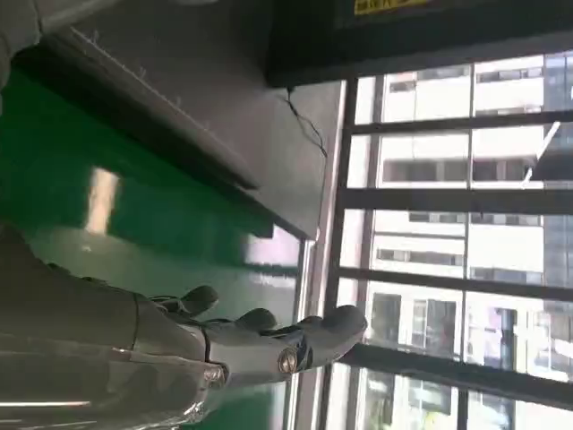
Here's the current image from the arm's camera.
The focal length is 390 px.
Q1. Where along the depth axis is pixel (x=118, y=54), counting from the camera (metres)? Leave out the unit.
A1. 0.308

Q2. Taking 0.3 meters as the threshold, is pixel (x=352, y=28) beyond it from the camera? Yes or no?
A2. Yes.

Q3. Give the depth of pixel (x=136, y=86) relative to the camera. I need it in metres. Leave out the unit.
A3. 0.330

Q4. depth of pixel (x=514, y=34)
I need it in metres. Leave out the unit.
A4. 0.433

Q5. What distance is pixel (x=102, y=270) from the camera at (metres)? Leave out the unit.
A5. 0.397

